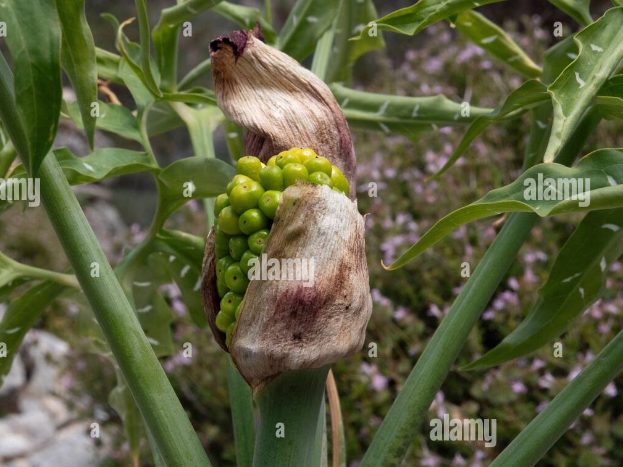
Can you tell me whether pixel x=260, y=312 or the plant stem at x=434, y=367 is closer to the camera? Answer: Pixel x=260, y=312.
How far back from the lens is the green berry cluster? Answer: About 44.8 cm.
I wonder if pixel x=445, y=354 is further away from the camera than the dried papery spathe at x=297, y=218. Return a boolean. Answer: True
Can you estimate how far the mottled green stem at x=286, y=451 is from the dried papery spathe at x=297, y=218? Answer: About 10.2 cm.
How long would a straight line from pixel x=260, y=358 to the plant stem at x=434, y=367 be? Answer: About 10.0 cm.
Give me the depth of the mottled green stem at x=286, y=451. Answer: About 47.3 cm.
What depth would a depth sensor at the camera report for pixel x=260, y=358? Answer: About 44.6 cm.
From this vantage point, how far off is pixel x=407, y=20? Answer: About 51.2 cm.
